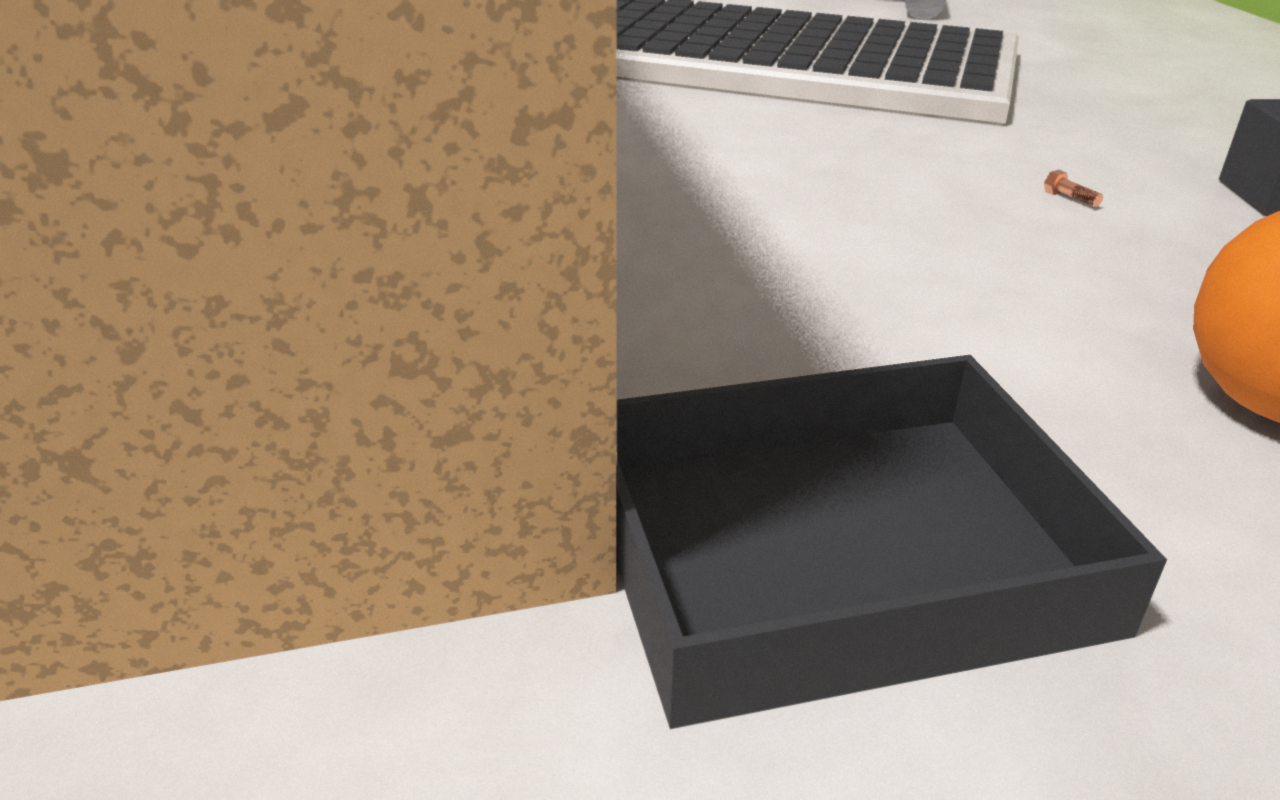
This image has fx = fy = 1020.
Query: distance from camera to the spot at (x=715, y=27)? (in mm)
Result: 600 millimetres
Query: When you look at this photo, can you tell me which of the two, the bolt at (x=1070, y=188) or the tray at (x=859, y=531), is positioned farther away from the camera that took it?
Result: the bolt
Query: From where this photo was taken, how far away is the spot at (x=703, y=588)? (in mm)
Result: 242 millimetres
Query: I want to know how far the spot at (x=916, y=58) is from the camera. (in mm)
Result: 554 millimetres
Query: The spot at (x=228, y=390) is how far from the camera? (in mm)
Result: 189 millimetres
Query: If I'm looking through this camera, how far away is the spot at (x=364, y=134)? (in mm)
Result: 170 millimetres
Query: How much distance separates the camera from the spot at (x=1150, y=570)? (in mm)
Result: 222 millimetres
